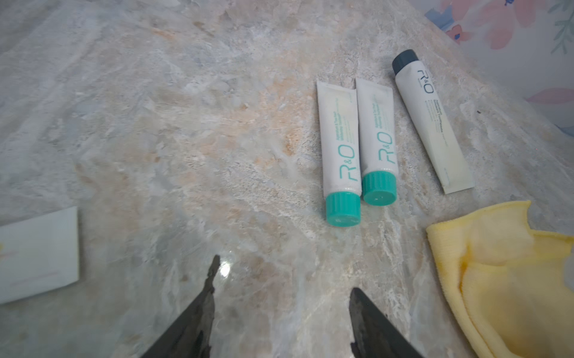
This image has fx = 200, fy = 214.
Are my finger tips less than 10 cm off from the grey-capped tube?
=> No.
